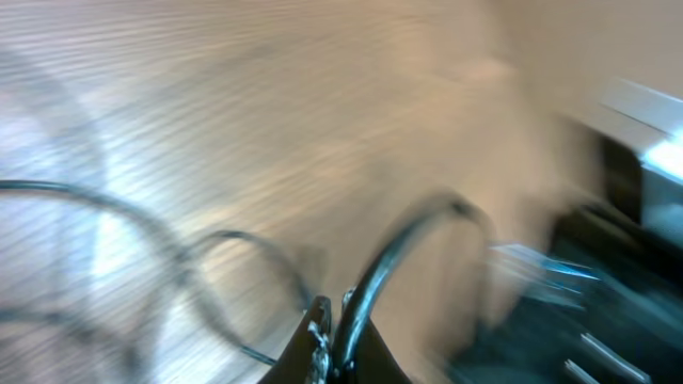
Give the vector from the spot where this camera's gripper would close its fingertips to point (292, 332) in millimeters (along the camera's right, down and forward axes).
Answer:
(-43, 91, 214)

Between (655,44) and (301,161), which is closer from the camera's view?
(301,161)

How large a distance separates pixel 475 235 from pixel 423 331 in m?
0.18

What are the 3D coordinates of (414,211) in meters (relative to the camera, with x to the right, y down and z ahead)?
(0.093, 0.024, 0.446)

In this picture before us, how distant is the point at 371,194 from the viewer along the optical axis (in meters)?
0.40

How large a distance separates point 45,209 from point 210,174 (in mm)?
108

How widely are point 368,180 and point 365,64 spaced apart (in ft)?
0.49

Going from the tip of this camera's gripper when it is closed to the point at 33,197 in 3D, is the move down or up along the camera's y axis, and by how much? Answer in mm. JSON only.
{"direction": "up", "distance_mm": 31}

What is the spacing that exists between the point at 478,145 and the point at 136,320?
0.54 meters

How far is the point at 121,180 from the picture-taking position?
245 millimetres

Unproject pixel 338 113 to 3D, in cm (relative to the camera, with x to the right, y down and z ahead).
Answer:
(-0.4, -8.9, 39.0)

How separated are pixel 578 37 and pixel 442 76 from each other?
0.34 meters

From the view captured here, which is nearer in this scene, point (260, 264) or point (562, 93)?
point (260, 264)

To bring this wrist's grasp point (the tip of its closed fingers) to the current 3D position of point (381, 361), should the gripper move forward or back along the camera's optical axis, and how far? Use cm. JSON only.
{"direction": "back", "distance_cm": 3.4}

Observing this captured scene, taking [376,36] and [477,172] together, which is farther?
[477,172]

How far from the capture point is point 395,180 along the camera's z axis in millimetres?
432

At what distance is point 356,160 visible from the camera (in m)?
0.40

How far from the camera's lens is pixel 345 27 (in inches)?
16.65

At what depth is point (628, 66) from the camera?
2.082 feet

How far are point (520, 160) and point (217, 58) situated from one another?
597 mm

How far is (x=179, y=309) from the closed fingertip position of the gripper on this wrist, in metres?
0.21

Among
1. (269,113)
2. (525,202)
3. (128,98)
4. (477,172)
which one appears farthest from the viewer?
(525,202)

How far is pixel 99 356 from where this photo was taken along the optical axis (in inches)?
8.67

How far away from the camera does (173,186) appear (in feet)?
0.87

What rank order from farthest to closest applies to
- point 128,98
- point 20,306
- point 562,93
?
point 562,93 > point 128,98 > point 20,306

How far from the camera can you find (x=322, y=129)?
1.222 ft

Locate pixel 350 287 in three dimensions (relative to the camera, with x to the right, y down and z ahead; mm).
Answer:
(8, 98, 359)
